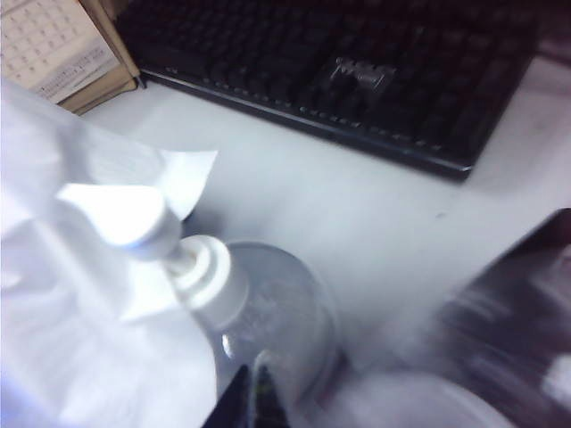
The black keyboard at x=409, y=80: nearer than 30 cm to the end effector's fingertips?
Yes
